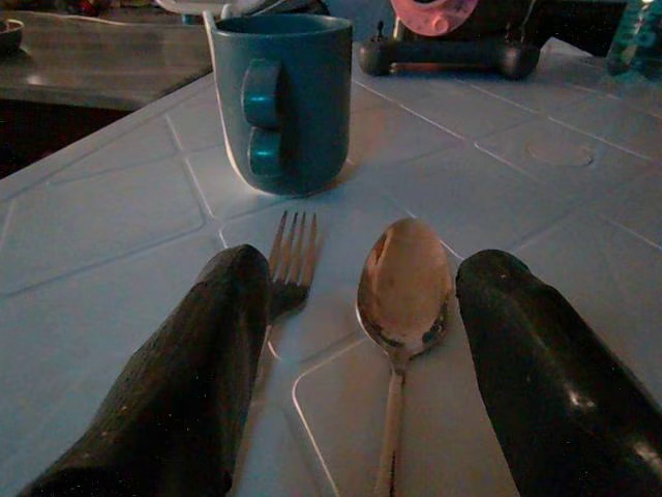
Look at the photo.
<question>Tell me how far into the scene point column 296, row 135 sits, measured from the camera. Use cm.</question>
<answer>~21.2 centimeters</answer>
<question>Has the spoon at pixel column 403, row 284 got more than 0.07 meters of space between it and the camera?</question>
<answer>Yes</answer>
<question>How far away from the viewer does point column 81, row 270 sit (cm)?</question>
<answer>~19.3 centimeters</answer>
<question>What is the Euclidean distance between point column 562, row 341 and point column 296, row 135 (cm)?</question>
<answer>~17.1 centimeters</answer>
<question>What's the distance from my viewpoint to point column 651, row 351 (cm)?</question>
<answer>~14.9 centimeters</answer>
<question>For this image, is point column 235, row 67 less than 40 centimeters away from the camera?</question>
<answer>Yes</answer>
